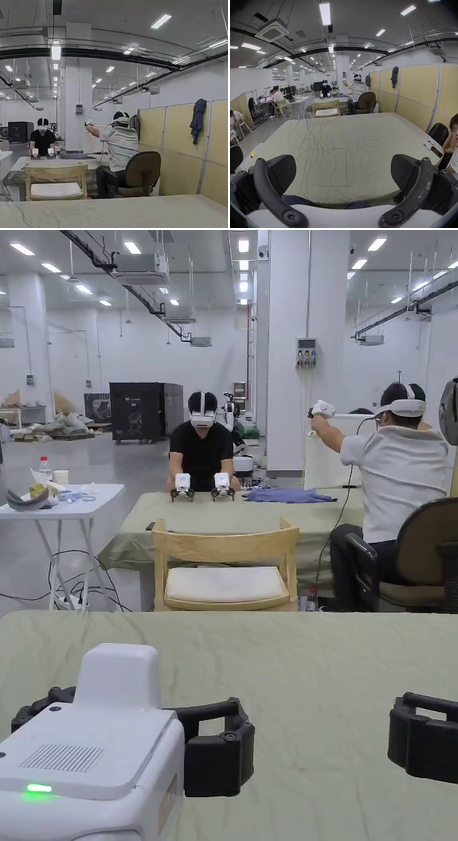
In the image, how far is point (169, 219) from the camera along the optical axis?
998 mm

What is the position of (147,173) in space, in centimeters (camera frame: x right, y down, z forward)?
(34.1, 55.9, 177.1)

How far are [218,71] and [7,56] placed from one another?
7643mm

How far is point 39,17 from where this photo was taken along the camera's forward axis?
5.991 m

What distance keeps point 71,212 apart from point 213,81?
7.555 meters

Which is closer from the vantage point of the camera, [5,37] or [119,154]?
[119,154]

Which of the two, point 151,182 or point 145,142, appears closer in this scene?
point 151,182

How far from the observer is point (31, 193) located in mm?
1382

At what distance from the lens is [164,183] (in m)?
2.613

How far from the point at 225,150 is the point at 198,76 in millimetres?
6770

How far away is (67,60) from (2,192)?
235.10 inches

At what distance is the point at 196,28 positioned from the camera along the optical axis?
22.142 ft

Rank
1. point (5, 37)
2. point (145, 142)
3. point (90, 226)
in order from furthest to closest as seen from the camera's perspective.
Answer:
point (5, 37), point (145, 142), point (90, 226)

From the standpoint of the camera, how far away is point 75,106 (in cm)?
685.9

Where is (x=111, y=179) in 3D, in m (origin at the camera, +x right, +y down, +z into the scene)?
(-0.014, 0.692, 1.923)

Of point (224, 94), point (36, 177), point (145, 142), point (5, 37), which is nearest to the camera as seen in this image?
point (36, 177)

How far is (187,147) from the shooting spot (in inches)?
91.12

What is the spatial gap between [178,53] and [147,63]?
7.095 ft

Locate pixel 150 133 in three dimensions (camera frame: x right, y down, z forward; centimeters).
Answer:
(63.8, 31.7, 330.5)

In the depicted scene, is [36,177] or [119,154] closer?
[36,177]

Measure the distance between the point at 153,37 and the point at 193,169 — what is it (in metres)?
7.145

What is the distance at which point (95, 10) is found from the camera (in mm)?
6266

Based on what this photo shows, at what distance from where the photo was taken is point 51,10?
5.830 m
